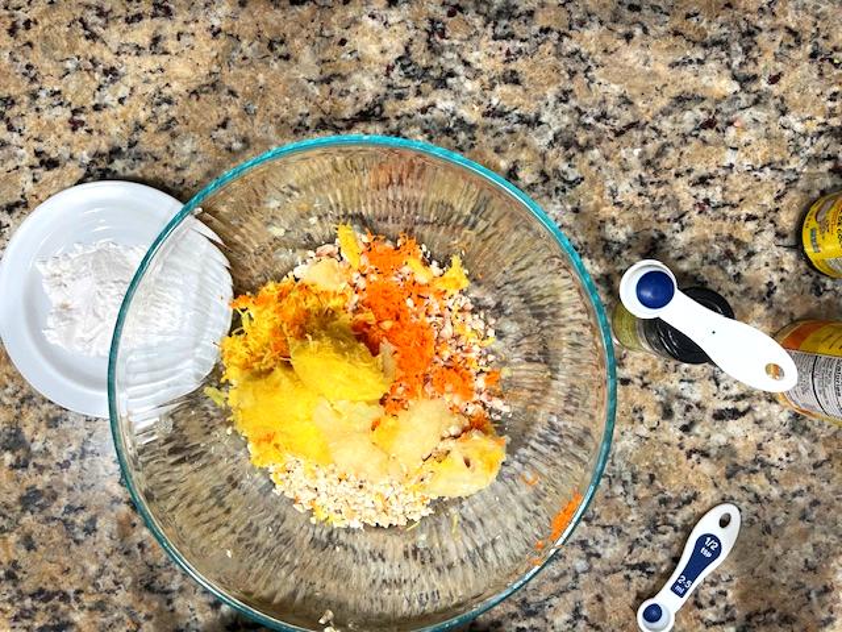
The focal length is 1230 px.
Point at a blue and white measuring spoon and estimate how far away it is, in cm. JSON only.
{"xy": [708, 328], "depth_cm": 67.5}
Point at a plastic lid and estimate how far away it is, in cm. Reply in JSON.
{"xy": [683, 341], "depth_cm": 69.6}
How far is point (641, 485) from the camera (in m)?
0.77
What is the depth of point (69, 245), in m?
0.74
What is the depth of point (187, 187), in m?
0.75
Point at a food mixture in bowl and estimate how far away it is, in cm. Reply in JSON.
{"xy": [367, 383], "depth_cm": 68.8}
